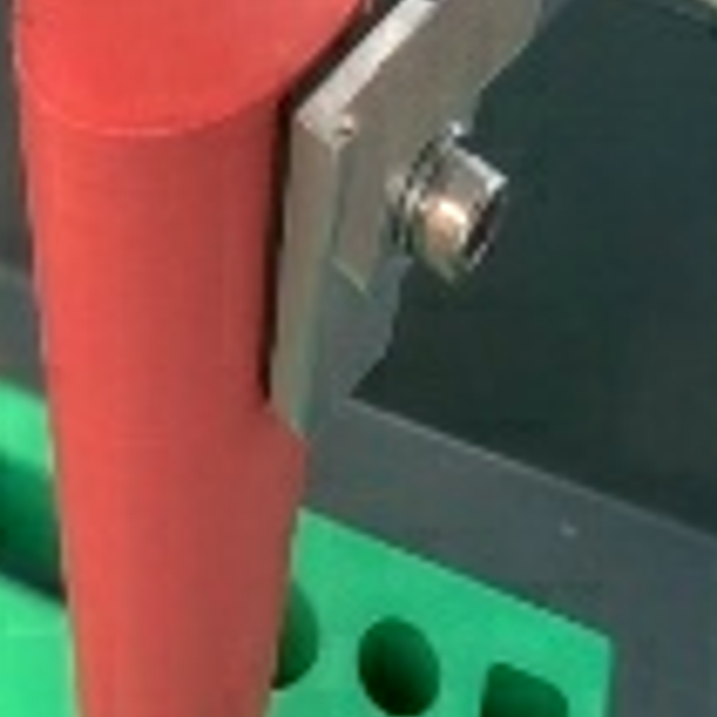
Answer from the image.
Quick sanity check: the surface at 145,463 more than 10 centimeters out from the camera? Yes
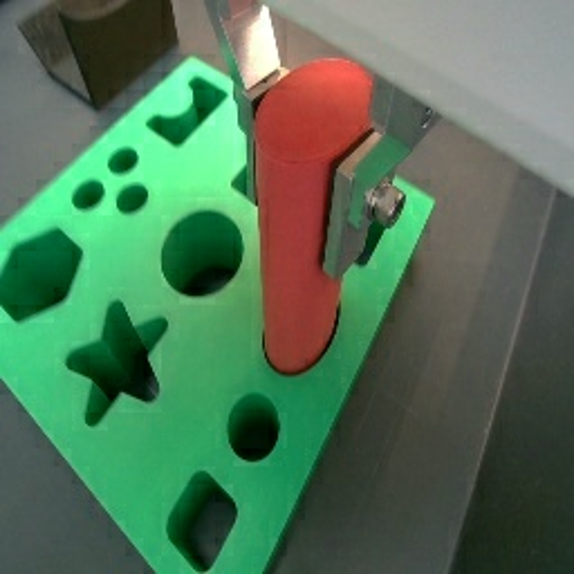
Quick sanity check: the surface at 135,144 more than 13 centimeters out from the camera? Yes
